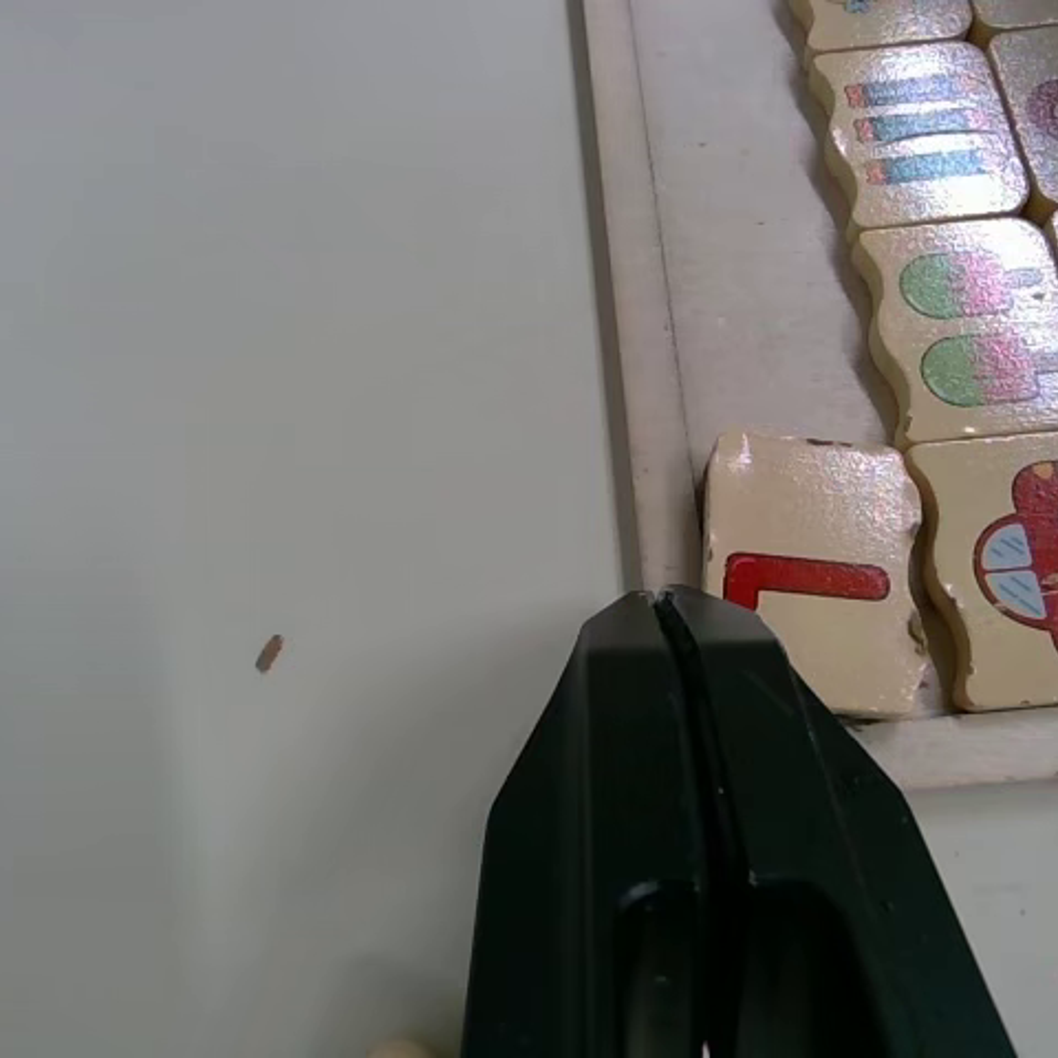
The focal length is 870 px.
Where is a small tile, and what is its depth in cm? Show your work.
Location: (810, 519)
Edges: (706, 575), (909, 575)
Span in pixels = 909 - 706 = 203 px
Physical span ≈ 2.6 cm
Distance = focal length * physical span / span in pixels = 870 * 2.6 / 203 = 11.1 cm
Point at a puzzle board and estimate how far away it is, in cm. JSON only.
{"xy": [741, 303], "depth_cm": 13.0}
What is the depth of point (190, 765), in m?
0.11
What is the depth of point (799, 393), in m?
0.12
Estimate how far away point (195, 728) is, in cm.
11.5
